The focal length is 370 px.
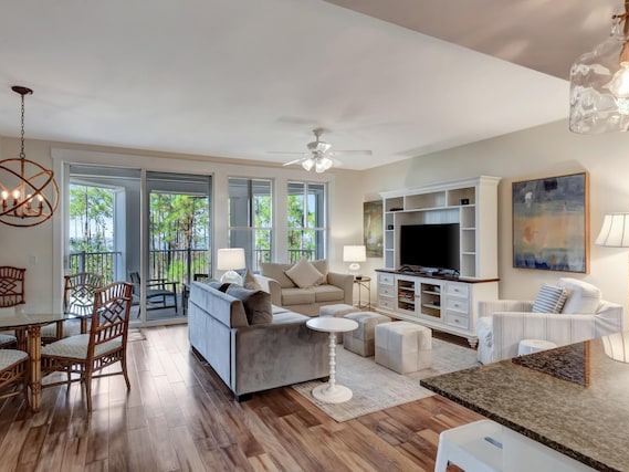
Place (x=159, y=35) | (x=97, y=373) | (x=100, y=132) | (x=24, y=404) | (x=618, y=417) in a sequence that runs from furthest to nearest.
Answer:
(x=100, y=132), (x=97, y=373), (x=24, y=404), (x=159, y=35), (x=618, y=417)

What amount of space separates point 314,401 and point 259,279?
2.79 m

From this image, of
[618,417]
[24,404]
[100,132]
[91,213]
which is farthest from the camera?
[91,213]

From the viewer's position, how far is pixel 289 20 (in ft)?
7.46

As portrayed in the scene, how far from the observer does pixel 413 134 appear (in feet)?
15.9

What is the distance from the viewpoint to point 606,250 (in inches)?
155

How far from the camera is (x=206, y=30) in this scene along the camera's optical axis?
92.8 inches

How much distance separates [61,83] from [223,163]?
10.0 ft

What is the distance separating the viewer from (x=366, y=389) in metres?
3.22

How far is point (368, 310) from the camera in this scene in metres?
6.64

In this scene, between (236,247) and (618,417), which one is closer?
(618,417)

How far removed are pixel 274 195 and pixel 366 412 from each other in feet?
14.6

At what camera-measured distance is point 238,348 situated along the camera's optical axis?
2.96m

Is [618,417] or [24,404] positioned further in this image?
[24,404]

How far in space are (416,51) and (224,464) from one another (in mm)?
2975

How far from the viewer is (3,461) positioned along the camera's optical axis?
7.07ft

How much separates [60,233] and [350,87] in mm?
4341

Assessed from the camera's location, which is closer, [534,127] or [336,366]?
[336,366]

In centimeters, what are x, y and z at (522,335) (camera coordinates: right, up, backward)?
(182, -87, -335)

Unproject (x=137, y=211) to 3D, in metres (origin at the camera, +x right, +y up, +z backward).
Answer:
(-2.79, 0.38, -5.75)

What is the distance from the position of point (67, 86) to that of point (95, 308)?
1957mm

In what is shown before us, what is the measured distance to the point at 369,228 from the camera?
721 centimetres

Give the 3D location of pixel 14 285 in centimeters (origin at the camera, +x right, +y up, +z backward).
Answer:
(-390, -65, -468)
